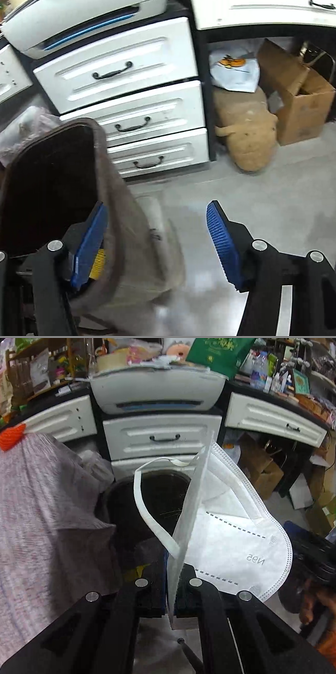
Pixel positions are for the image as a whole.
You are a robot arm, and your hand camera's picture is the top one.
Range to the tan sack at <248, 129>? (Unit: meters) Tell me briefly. 0.659 m or so.
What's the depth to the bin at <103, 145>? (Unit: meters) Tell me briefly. It's about 0.275 m away.
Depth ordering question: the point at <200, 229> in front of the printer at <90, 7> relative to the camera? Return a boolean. False
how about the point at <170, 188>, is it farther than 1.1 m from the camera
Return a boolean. False
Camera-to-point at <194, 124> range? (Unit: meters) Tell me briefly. About 0.639 m from the camera.
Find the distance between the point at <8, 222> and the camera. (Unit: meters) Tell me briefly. Around 0.254 m.
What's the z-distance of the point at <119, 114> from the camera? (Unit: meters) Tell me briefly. It's 0.584 m away.
